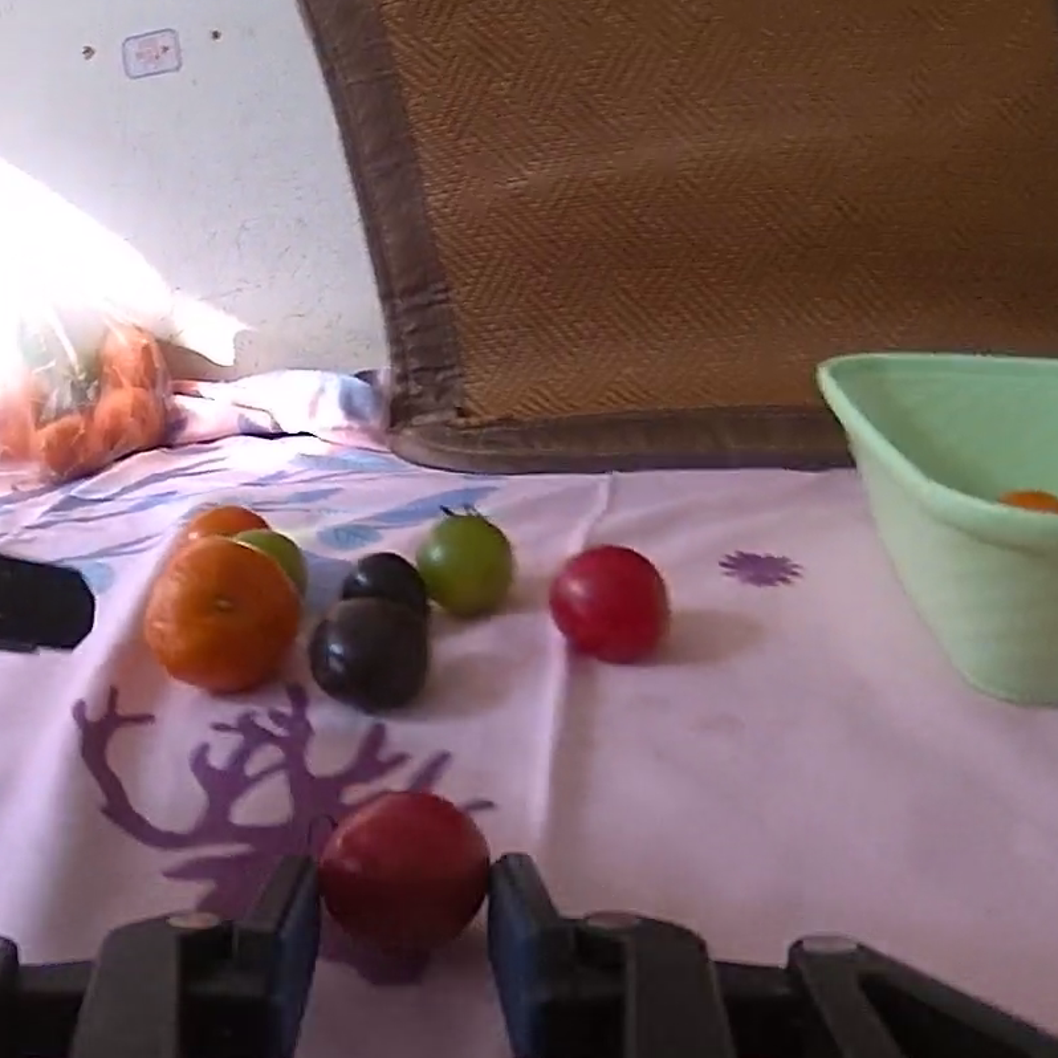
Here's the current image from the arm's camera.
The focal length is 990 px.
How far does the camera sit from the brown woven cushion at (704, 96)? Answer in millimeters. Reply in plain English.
The brown woven cushion at (704, 96) lies at roughly 386 mm from the camera.

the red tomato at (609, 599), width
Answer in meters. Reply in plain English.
For the red tomato at (609, 599), the width is 0.030 m.

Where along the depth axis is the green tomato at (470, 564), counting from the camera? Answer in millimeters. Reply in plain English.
The range from the camera to the green tomato at (470, 564) is 274 mm.

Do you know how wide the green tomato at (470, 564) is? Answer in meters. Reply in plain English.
The estimated width of the green tomato at (470, 564) is 0.028 m.

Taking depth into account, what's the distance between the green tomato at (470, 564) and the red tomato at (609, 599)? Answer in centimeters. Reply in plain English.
The distance of the green tomato at (470, 564) from the red tomato at (609, 599) is about 4.7 cm.

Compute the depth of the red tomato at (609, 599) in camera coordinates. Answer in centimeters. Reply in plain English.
The range from the camera to the red tomato at (609, 599) is 24.3 cm.

